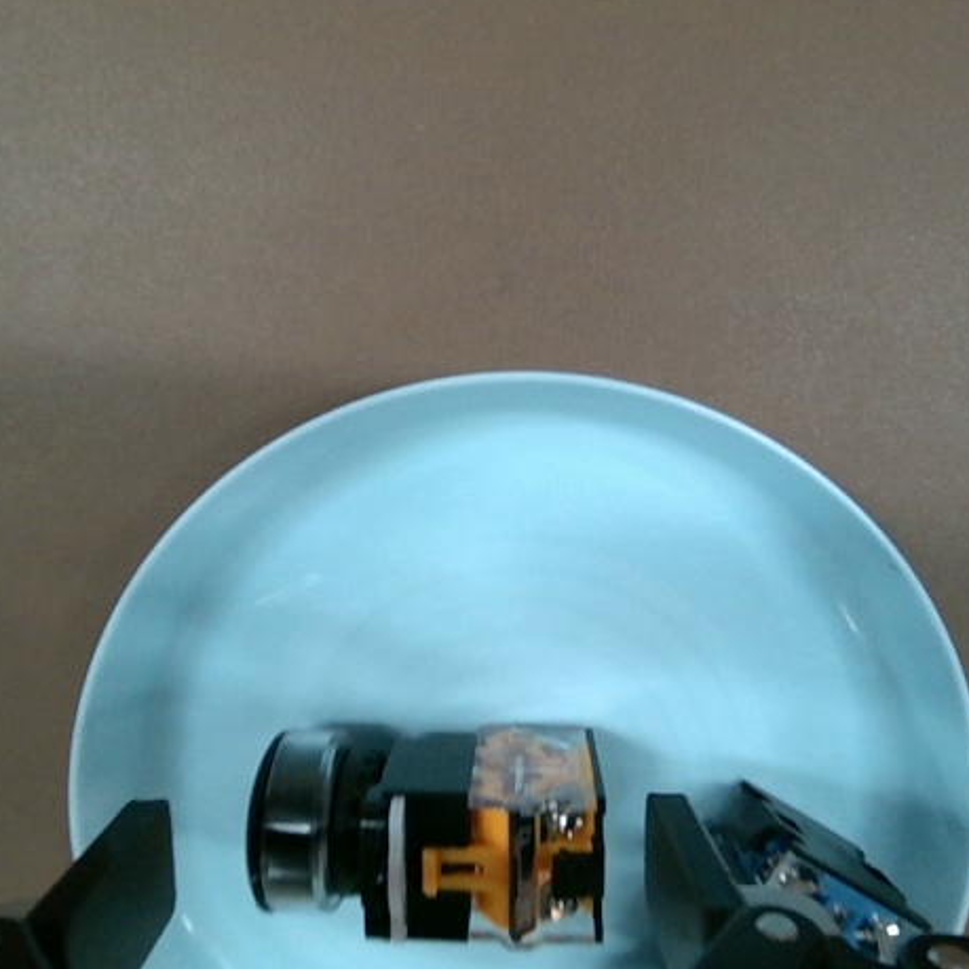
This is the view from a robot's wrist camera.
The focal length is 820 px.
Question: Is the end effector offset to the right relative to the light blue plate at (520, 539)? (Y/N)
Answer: N

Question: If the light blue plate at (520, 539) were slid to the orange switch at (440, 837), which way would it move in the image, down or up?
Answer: down

